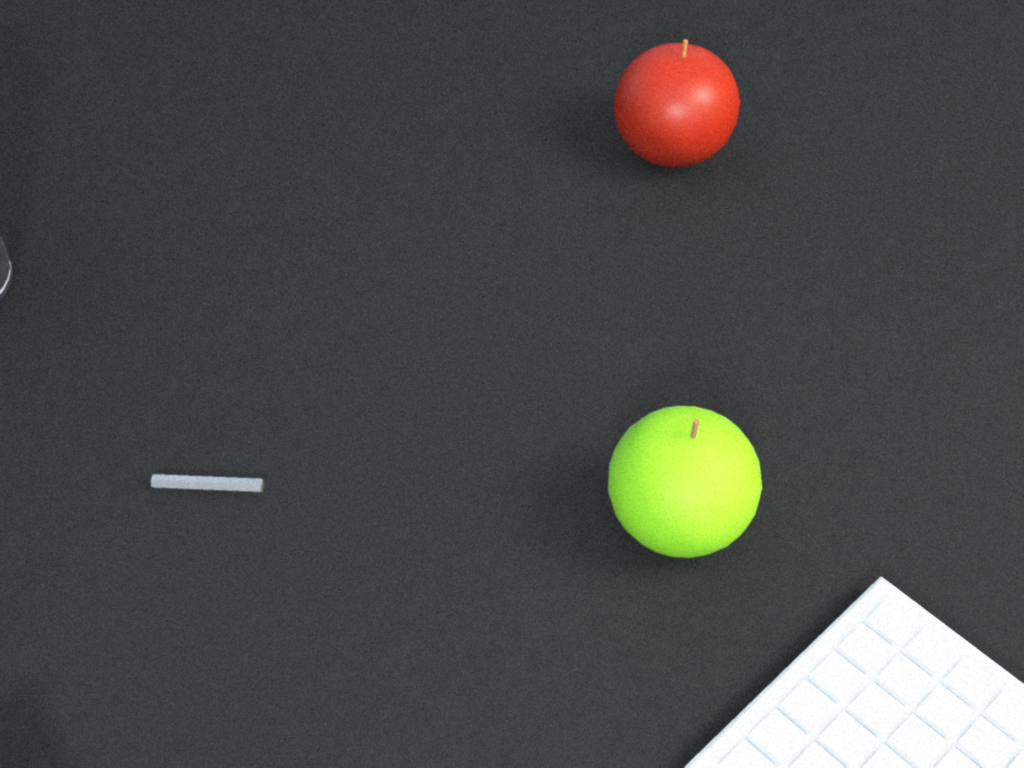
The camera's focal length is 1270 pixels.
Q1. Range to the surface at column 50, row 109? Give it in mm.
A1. The surface at column 50, row 109 is at a depth of 773 millimeters.

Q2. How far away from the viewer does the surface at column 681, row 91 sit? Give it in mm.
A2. The distance between the lens and the surface at column 681, row 91 is 699 millimeters.

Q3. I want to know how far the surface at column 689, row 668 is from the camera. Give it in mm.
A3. The distance between the lens and the surface at column 689, row 668 is 527 millimeters.

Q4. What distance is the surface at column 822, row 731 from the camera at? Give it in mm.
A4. The estimated depth of the surface at column 822, row 731 from the camera is 494 millimeters.

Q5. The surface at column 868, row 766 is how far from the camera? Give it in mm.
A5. The camera sees the surface at column 868, row 766 at a depth of 481 millimeters.

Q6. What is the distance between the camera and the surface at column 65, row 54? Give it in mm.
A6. The estimated depth of the surface at column 65, row 54 from the camera is 812 millimeters.

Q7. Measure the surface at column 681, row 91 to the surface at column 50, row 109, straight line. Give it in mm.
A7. The 3D distance between the surface at column 681, row 91 and the surface at column 50, row 109 comes to 382 millimeters.

